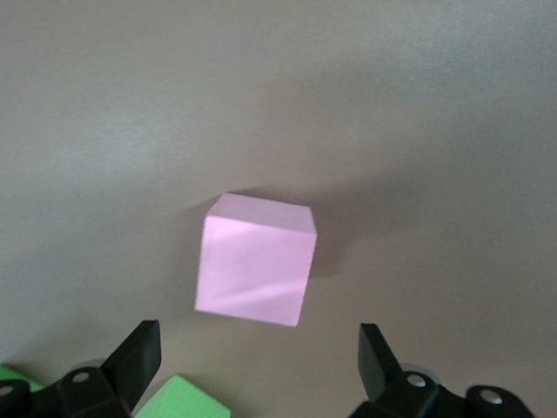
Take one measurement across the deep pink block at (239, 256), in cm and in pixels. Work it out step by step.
Real size ~ 6.1 cm
Opposite edges: (201, 250), (310, 268)
Apparent size = sqrt((310 - 201)**2 + (268 - 250)**2) = 110 px
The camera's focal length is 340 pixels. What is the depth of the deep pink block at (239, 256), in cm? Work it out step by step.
Depth = focal length * real size / apparent size = 340 * 6.1 / 110 = 18.9 cm
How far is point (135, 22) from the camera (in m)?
0.206
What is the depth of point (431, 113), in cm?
22.4
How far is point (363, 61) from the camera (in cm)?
21.4
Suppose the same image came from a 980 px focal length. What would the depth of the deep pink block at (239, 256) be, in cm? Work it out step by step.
Depth = focal length * real size / apparent size = 980 * 6.1 / 110 = 54.3 cm
